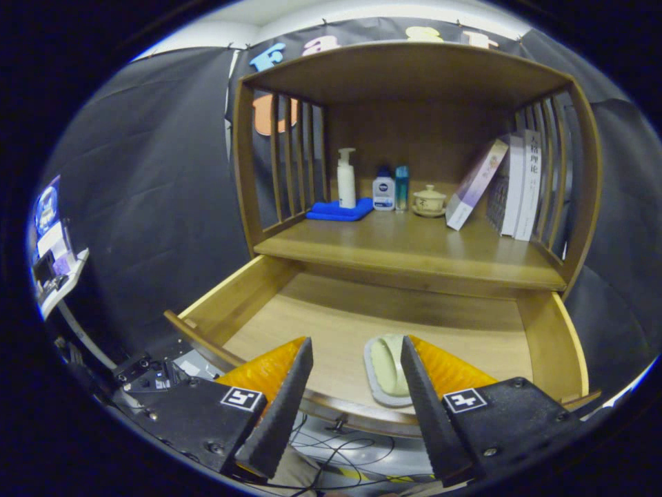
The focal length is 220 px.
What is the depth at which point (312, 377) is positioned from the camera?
247mm

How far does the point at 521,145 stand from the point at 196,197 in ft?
4.160

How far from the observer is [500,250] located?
0.298 m

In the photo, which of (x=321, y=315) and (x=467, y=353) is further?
(x=321, y=315)

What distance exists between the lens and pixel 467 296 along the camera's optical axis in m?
0.354

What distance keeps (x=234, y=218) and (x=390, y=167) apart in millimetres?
941

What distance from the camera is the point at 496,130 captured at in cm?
36.0

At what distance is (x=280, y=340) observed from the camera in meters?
0.317

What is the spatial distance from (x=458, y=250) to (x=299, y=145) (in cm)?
43.5

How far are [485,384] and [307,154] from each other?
59.7cm

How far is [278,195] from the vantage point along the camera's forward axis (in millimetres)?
453

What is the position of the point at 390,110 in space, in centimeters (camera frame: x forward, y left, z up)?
(46.2, -14.2, 42.2)

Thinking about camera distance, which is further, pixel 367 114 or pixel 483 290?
pixel 367 114

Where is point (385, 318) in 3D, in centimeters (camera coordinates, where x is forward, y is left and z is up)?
(34.2, -8.8, -13.3)

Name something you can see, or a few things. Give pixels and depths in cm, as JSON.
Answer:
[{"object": "soap dish", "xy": [387, 369], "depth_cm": 21.8}, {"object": "open drawer", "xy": [257, 290], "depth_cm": 38.1}]

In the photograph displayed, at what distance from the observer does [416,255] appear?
31.9 centimetres

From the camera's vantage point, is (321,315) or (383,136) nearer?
(321,315)

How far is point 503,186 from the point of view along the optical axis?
336 mm
